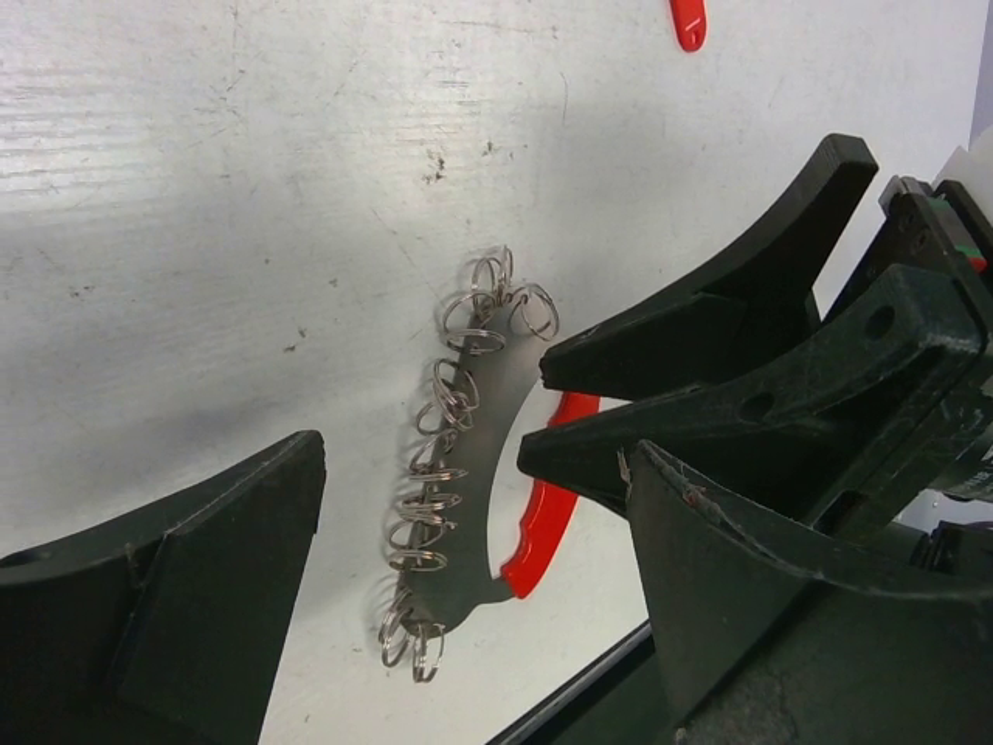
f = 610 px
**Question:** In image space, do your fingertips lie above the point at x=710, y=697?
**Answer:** Yes.

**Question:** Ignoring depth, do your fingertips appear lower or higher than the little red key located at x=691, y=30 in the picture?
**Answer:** Lower.

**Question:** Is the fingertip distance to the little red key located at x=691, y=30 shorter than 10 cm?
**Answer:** No.

